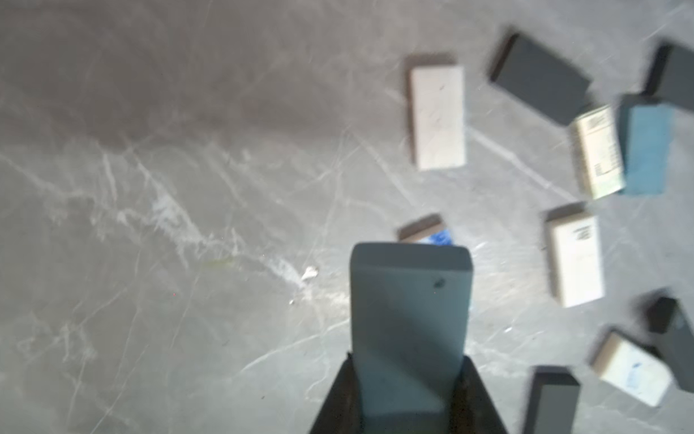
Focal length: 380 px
In the comparison between the spot at pixel column 597, row 415 and the grey-blue eraser seen at column 410, row 328, the closer to the camera is the grey-blue eraser seen at column 410, row 328.
Of the spot at pixel column 510, row 336 and the spot at pixel column 333, row 3, the one nearer the lens is the spot at pixel column 333, row 3.
The camera is separated from the spot at pixel column 521, row 427 by 22.5 cm.
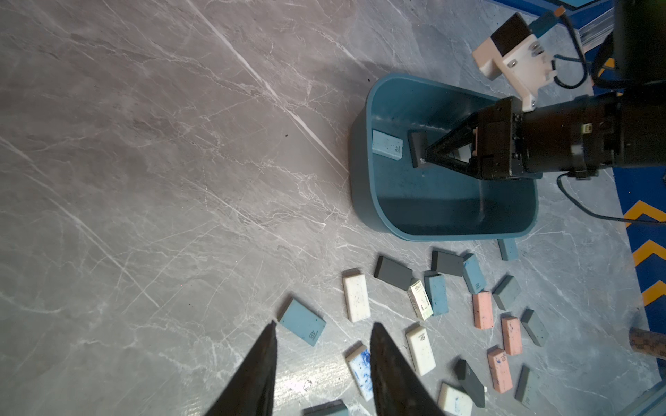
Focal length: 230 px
In the comparison between the grey eraser seen at column 416, row 149 and the spot at pixel column 290, row 167, the closer to the camera is the spot at pixel column 290, row 167.
Of the spot at pixel column 250, row 261 and the spot at pixel column 433, row 173, the one nearer the lens is the spot at pixel column 250, row 261.
The camera is separated from the blue eraser seen at column 302, row 323 by 23.2 cm.
